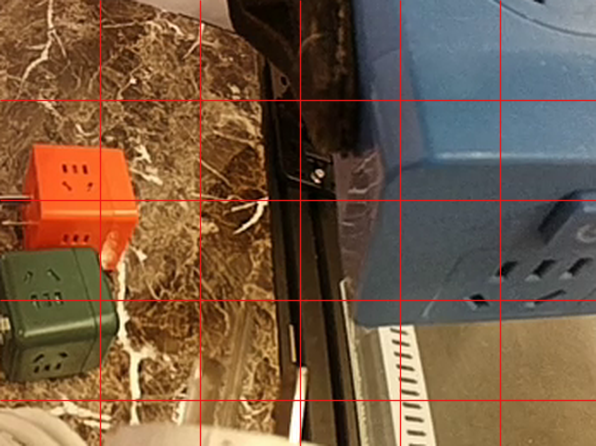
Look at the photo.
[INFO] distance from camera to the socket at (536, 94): 64 mm
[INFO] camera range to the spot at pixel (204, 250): 420 mm
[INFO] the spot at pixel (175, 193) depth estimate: 443 mm
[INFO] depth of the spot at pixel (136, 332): 348 mm
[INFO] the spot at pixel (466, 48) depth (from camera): 67 mm
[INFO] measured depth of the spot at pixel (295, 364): 393 mm
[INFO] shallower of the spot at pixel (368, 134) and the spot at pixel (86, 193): the spot at pixel (368, 134)
